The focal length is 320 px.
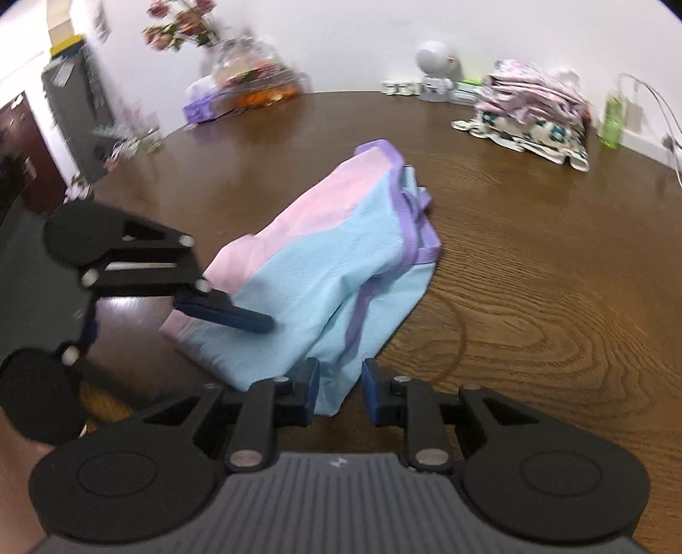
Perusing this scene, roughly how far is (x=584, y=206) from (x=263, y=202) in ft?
1.158

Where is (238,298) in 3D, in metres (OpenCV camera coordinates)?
(-0.073, 0.007, 0.216)

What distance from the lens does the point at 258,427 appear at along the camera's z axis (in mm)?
66

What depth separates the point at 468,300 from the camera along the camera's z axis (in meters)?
0.201

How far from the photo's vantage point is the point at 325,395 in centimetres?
16.8

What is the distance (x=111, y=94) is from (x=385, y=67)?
9.453 feet

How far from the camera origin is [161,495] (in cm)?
3.9

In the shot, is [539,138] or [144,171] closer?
[539,138]

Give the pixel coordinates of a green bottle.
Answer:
[614,115]

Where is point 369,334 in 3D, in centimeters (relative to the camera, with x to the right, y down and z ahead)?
(1.7, 2.8, 19.2)

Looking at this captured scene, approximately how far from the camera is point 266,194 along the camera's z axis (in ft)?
1.178

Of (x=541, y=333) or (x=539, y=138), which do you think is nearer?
(x=541, y=333)

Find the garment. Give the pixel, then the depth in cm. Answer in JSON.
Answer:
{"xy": [324, 264], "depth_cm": 22.1}

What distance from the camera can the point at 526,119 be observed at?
302 millimetres

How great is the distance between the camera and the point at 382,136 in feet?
1.405

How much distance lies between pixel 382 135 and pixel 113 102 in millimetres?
3092

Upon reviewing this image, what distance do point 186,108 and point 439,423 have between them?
42.80 inches

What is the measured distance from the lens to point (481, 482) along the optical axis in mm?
45

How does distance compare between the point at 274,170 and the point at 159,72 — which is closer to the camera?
the point at 274,170
